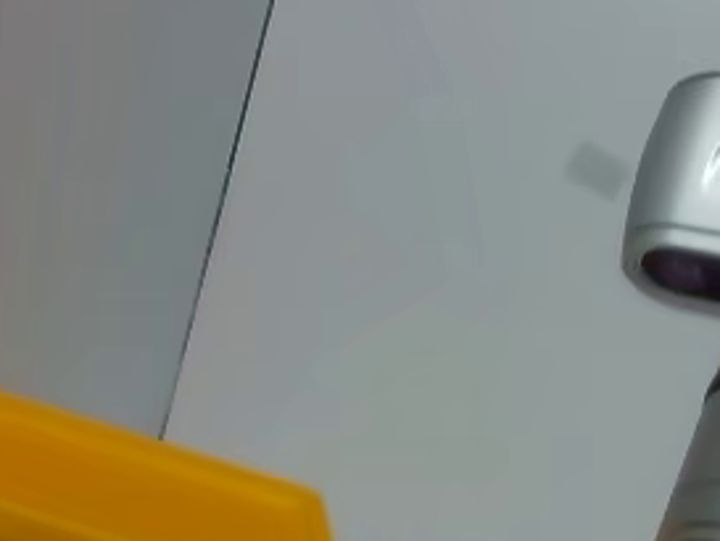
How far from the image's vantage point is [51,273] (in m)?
0.75

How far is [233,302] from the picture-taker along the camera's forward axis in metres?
0.91

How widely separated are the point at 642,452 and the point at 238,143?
0.920 feet

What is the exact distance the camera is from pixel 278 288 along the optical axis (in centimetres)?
90.4

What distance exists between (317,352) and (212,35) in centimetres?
18.4

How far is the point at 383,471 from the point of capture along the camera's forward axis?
35.11 inches

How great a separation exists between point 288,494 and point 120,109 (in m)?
0.27

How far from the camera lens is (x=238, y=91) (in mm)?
893

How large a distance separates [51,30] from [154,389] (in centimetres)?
26.1

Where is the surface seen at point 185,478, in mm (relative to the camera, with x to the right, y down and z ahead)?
(-63, 75, 576)

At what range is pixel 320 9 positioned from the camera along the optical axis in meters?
0.89

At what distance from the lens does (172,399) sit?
0.92m

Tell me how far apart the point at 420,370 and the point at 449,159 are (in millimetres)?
116

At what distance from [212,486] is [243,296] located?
0.34 meters

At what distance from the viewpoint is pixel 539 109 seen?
868 millimetres

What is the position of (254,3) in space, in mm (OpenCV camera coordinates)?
(-57, -144, 884)

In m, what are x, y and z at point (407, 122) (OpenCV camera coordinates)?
(0.026, -0.080, 0.885)

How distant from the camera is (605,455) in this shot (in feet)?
2.83
